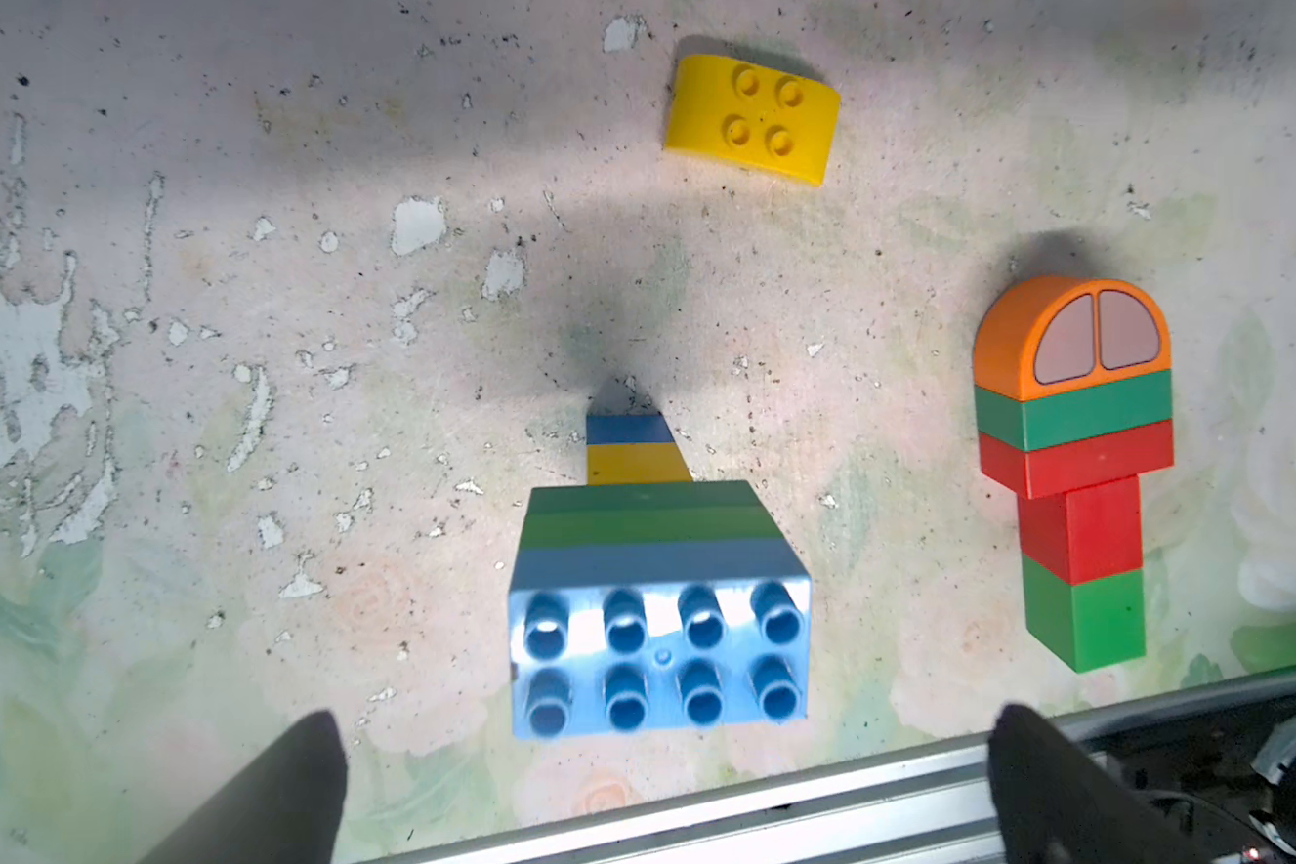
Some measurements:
depth to the yellow cap ... 9 inches
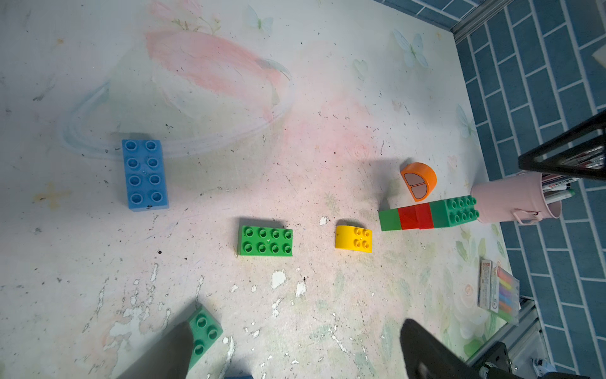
depth to the blue oblong brick ... 8 inches
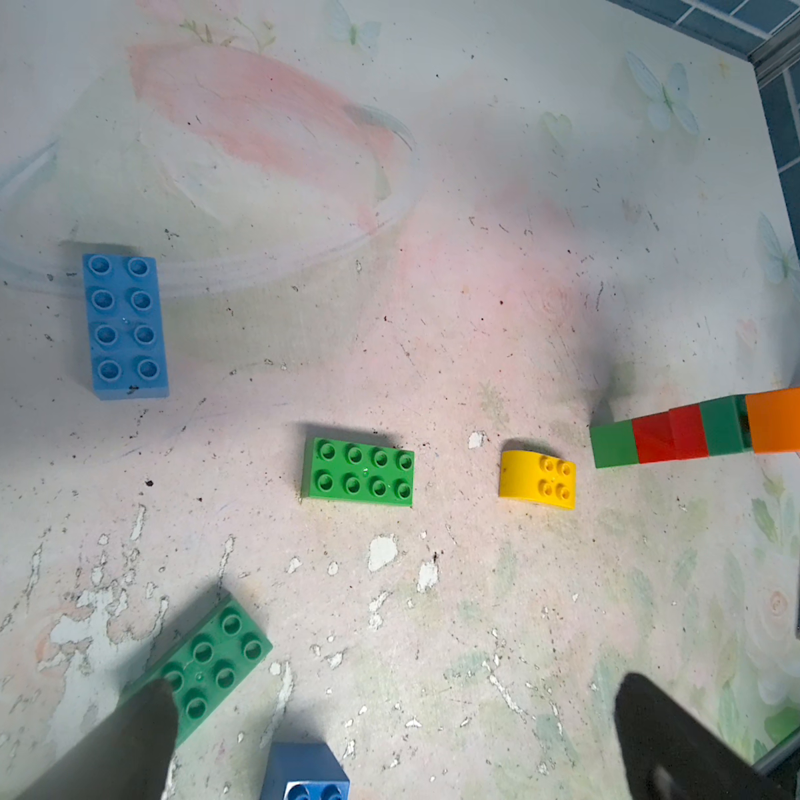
depth to the blue oblong brick ... 9 inches
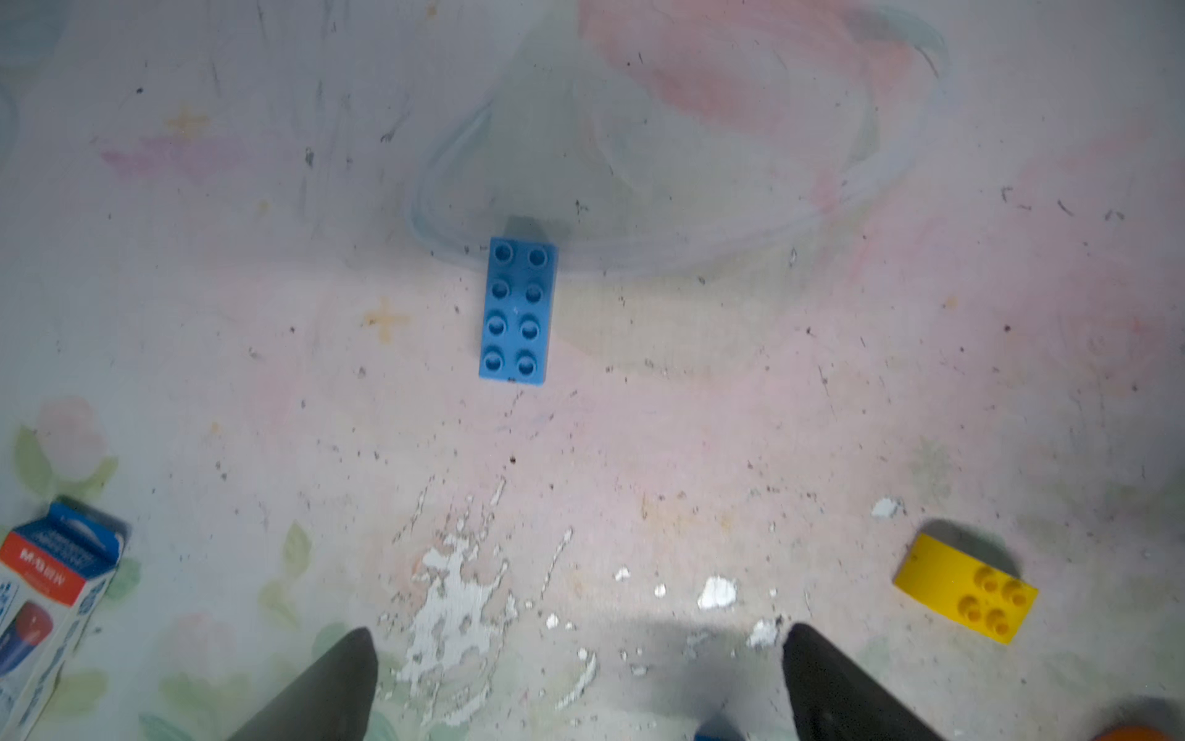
depth to the blue brick ... 8 inches
